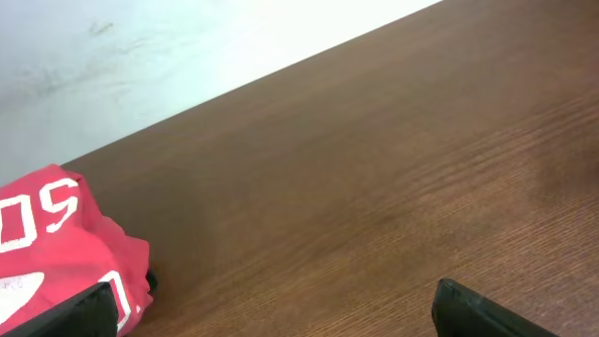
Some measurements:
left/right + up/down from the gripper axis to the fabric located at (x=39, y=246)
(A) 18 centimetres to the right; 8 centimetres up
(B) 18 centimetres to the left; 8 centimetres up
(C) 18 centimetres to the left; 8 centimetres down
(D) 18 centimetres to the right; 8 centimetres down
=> (C) 18 centimetres to the left; 8 centimetres down
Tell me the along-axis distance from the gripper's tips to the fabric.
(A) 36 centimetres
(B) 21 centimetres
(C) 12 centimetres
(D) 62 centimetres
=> (C) 12 centimetres
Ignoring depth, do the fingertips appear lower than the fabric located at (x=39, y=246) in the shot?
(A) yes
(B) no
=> (A) yes
